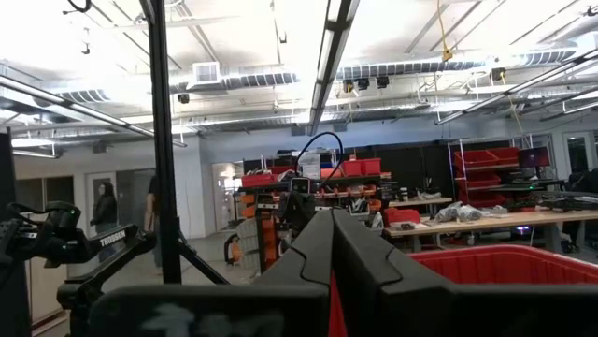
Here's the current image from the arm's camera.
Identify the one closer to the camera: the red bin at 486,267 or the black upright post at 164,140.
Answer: The red bin.
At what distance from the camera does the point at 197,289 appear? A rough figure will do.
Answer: ~3 centimeters.
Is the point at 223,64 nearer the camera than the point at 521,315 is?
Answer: No.
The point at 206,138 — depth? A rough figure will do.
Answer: ~528 centimeters.
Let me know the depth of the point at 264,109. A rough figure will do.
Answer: ~463 centimeters.
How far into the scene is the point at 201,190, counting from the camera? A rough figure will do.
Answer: ~518 centimeters.
